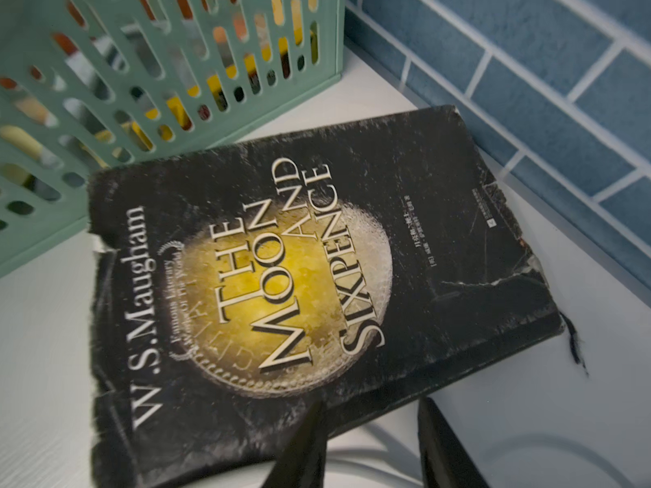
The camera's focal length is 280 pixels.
Operator question: is the book at (309,275) on the right of the gripper? -> No
In the gripper's own coordinates, how far up or down is the book at (309,275) from its approach axis? Tell me briefly. -> A correction of 0.5 inches up.
Range to the book at (309,275)? Tell me briefly. -> Approximately 5.6 inches.
